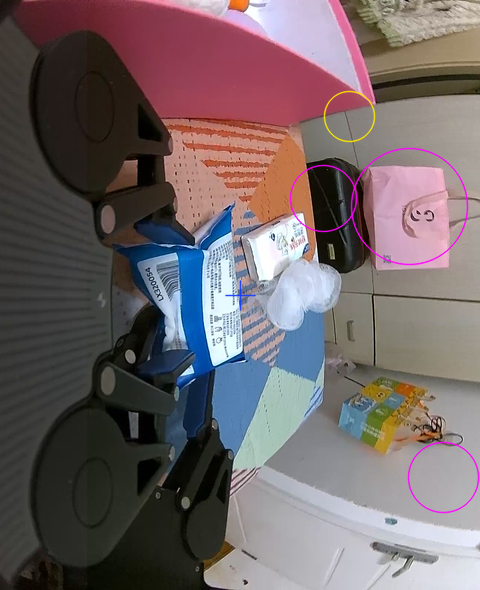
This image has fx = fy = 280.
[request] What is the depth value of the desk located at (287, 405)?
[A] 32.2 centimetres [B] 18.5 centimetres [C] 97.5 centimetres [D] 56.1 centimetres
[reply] A
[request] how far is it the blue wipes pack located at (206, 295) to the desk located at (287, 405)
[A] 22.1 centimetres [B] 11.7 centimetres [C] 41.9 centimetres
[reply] A
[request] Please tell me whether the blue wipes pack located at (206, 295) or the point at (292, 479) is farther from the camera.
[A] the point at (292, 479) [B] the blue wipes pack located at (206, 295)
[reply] A
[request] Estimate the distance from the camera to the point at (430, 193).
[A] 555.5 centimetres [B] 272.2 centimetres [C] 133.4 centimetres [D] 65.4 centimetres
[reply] D
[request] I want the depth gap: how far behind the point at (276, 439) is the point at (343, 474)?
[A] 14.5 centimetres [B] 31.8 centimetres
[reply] B
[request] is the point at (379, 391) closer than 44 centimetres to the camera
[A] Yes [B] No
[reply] B
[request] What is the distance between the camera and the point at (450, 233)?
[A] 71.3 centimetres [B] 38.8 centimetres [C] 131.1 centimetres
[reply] A
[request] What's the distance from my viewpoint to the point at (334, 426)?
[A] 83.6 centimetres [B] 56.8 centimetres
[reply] A
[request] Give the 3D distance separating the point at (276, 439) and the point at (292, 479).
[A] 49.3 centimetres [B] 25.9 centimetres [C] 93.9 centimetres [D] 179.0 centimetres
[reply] A
